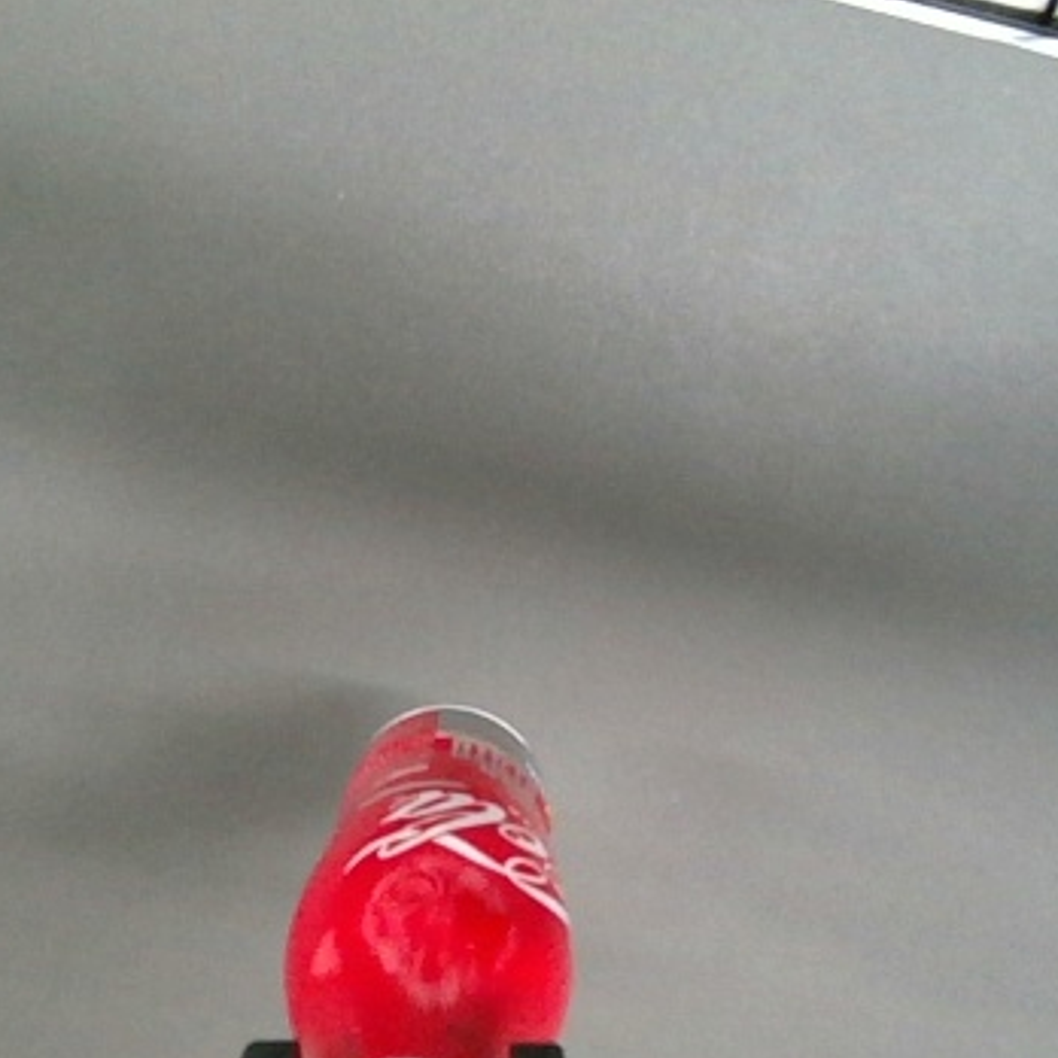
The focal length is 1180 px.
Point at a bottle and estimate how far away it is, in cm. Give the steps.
Location: (421, 922)
Endpoints: (293, 1029), (560, 1029)
Apparent size = 560 - 293 = 267 px
Physical size ≈ 4.1 cm
Distance from the camera = focal length * physical size / apparent size = 1180 * 4.1 / 267 = 18.1 cm
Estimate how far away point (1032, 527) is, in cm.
41.6
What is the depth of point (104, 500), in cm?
41.3
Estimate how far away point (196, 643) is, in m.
0.422
